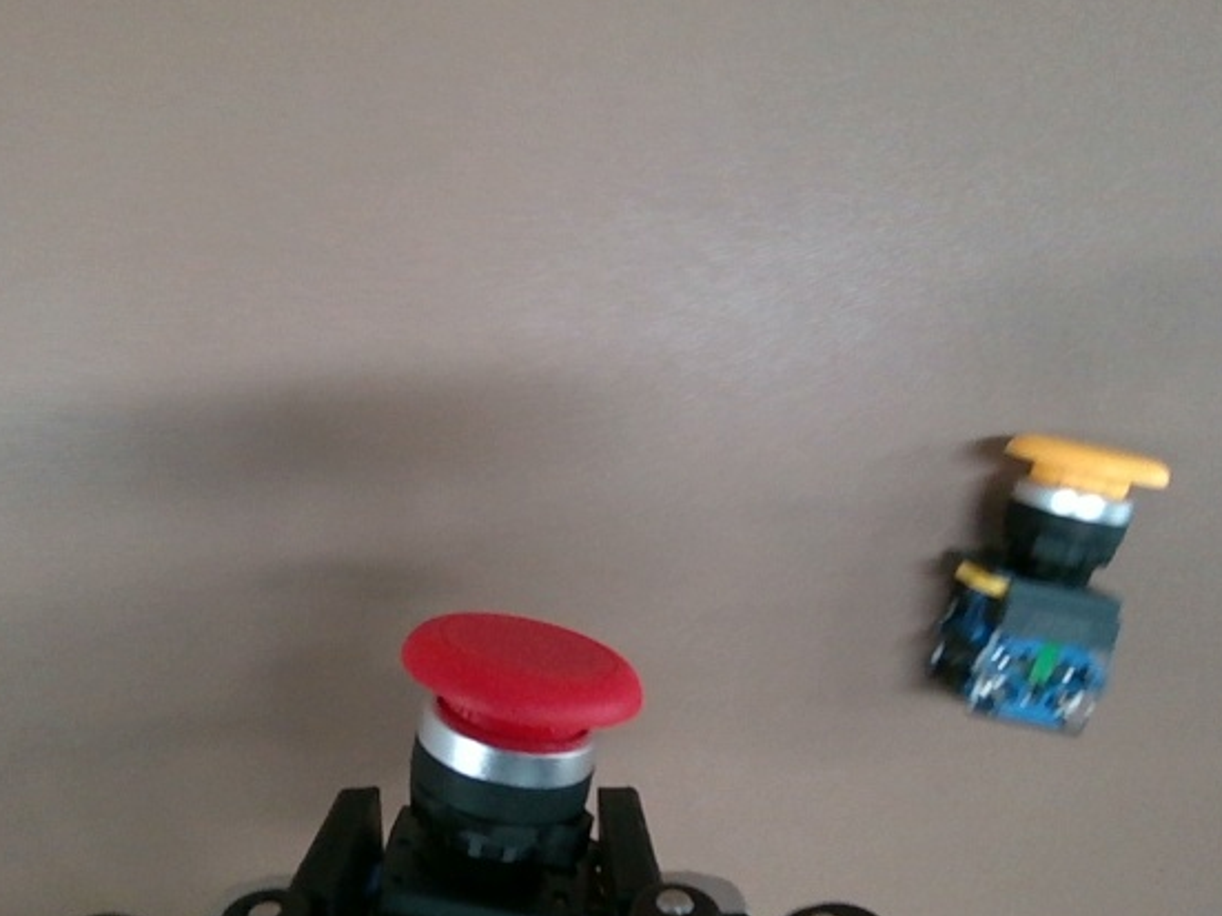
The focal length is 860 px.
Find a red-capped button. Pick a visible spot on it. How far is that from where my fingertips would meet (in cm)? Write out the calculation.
Where the fingertips would meet: at (487, 832), depth ≈ 16.4 cm
Red-capped button: at (526, 684), depth ≈ 12.5 cm
Forward = object depth - fingertip depth = 12.5 - 16.4 = -3.9 cm
Right of the fingertips ≈ 0.8 cm
Down from the fingertips ≈ -3.6 cm
Total distance = √(forward² + right² + down²) = √((-3.9)² + 0.8² + (-3.6)²) = 5.4 cm
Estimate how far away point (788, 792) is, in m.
0.266
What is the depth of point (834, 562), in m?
0.253
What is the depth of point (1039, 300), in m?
0.239
